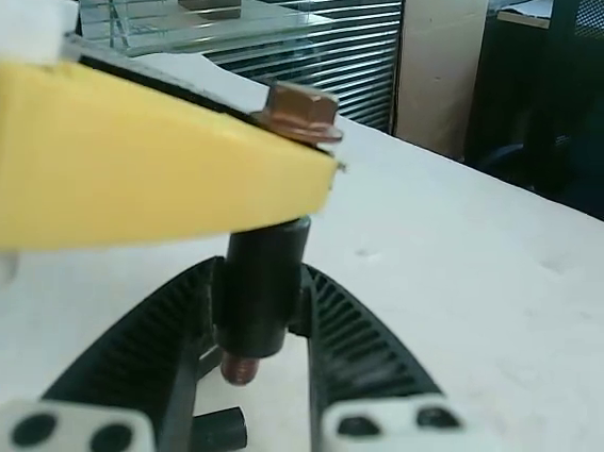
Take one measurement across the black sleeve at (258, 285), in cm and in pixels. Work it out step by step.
Real size ≈ 2.3 cm
Edges: (214, 279), (300, 291)
Size in the image = sqrt((300 - 214)^2 + (291 - 279)^2) = 87 px
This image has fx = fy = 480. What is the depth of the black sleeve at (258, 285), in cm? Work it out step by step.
Depth = focal length * real size / size in the image = 480 * 2.3 / 87 = 12.7 cm
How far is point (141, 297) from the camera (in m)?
0.311
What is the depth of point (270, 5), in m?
1.201
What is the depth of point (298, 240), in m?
0.120
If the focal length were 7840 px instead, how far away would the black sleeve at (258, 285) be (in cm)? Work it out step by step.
Depth = focal length * real size / size in the image = 7840 * 2.3 / 87 = 207.3 cm
